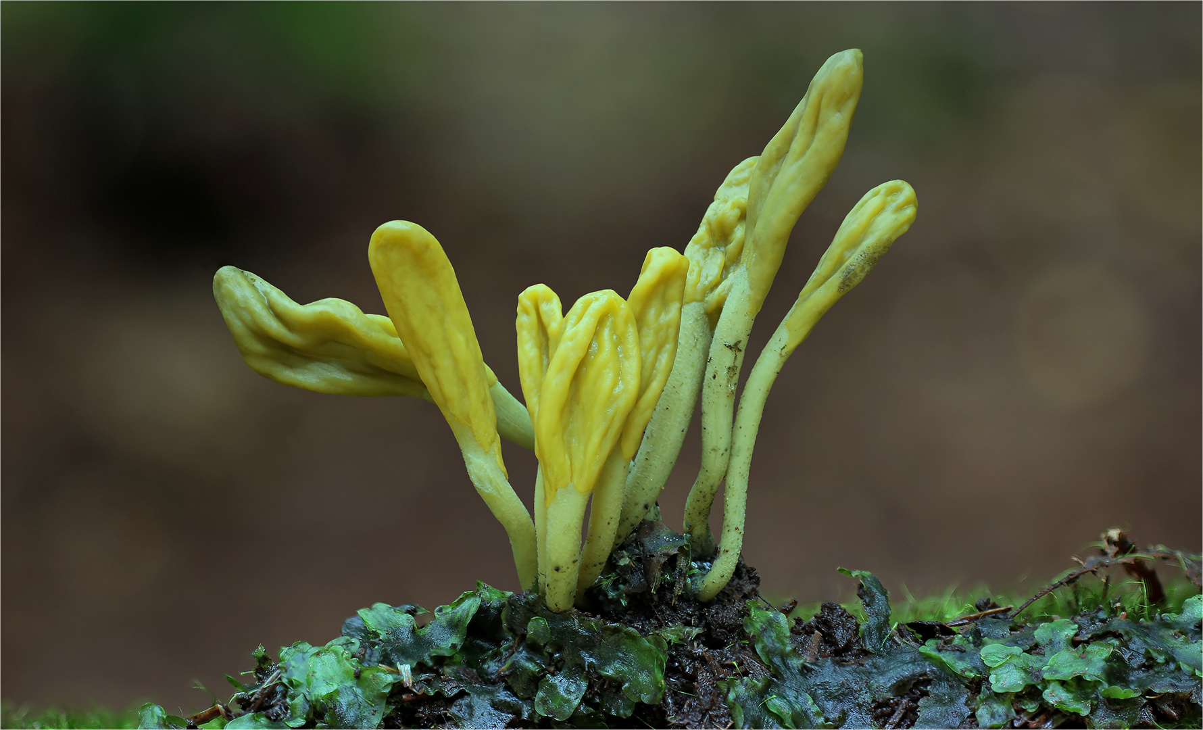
1. How much length does the yellow mushroom near (x=764, y=254) have?
a) 2.3 cm b) 0.5 cm c) 1.1 cm d) 5.0 cm
d
2. How far does the yellow mushroom near (x=764, y=254) lie from the point of view of this shot?
a) 6.8 cm b) 12.0 cm c) 3.8 cm d) 21.5 cm
b
